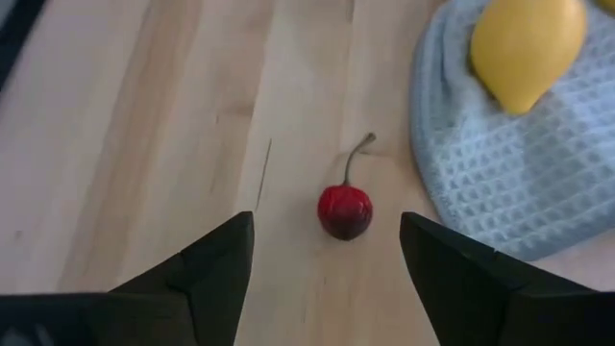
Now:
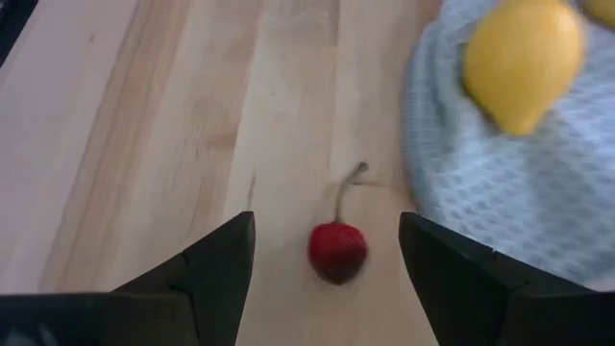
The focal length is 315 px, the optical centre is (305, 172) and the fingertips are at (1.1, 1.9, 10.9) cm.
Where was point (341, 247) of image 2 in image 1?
[349, 208]
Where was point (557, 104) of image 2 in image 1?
[557, 86]
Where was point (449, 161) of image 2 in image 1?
[451, 135]
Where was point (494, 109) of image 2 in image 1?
[496, 89]
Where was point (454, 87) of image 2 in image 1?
[460, 66]
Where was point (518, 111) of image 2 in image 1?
[518, 92]
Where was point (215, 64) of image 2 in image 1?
[235, 36]
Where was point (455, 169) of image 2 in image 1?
[457, 143]
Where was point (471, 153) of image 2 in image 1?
[472, 128]
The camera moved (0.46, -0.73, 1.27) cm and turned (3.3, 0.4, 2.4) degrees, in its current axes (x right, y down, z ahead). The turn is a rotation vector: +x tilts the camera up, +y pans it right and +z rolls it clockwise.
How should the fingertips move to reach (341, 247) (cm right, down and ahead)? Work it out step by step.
In image 1: (349, 208)
Lens distortion: small
With the camera's turn undone = (349, 208) rotated by (-3.3, -0.4, -2.4) degrees = (349, 225)
Disparity in y = 225 - 247 = -22 px
Pixels from centre = 225 - 172 = 53 px
Depth = (focal length * move down - pixels from centre * move ahead) / disparity = (315 * (-0.73) - 53 * 1.27) / (-22) = (-229.95 - 67.31) / (-22) = -297.26 / (-22) = 13.5 cm
Right of the camera = (x - centre x) * depth / focal length = (341 - 305) * 13.5 / 315 = 1.5 cm
Down from the camera = (y - centre y) * depth / focal length = (247 - 172) * 13.5 / 315 = 3.2 cm
From the fingertips = (right, down, depth) - fingertips = (1.5, 3.2, 13.5) - (1.1, 1.9, 10.9) = (0.4, 1.3, 2.6) cm
Between the fingers? no
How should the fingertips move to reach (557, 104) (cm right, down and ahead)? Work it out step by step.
In image 1: (557, 86)
Lens distortion: small
With the camera's turn undone = (557, 86) rotated by (-3.3, -0.4, -2.4) degrees = (546, 95)
Disparity in x = 546 - 557 = -11 px
Pixels from centre = 546 - 305 = 241 px
Depth = (focal length * move right - pixels from centre * move ahead) / disparity = (315 * 0.46 - 241 * 1.27) / (-11) = (144.9 - 306.07) / (-11) = -161.17 / (-11) = 14.7 cm
Right of the camera: about 12.0 cm
Down from the camera: about -3.2 cm
From the fingertips = (right, down, depth) - fingertips = (12.0, -3.2, 14.7) - (1.1, 1.9, 10.9) = (10.9, -5.1, 3.8) cm
Between the fingers? no
